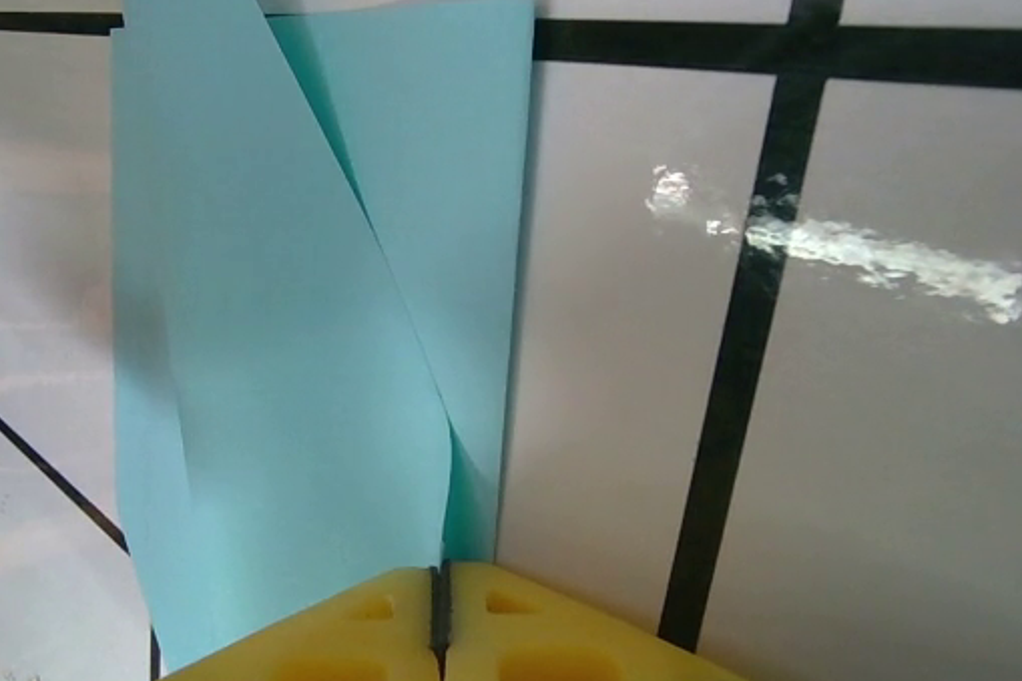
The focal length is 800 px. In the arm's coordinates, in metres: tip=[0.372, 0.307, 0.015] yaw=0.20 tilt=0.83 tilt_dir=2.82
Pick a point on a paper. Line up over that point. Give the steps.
Paper: at (286, 370)
Where the gripper would land: (462, 601)
Offset right in the picture ≈ -0.028 m
Offset up in the picture ≈ 0.026 m
Picture right, in the arm's axes = (cos(yaw), sin(yaw)) = (cos(0.20), sin(0.20)) = (0.980, 0.199)
Picture up, in the arm's axes = (-sin(yaw), cos(yaw)) = (-0.199, 0.980)
Move = offset right × picture right + offset up × picture up = -0.028 × (0.980, 0.199) + 0.026 × (-0.199, 0.980) = (-0.033, 0.020) m
New position = tip + move = (0.372, 0.307) + (-0.033, 0.020) = (0.339, 0.327) m
Length of the move = √((-0.033)² + 0.020²) = 0.039 m
Lined up already (within 0.02 m)? 0.039 ≥ 0.02, so no
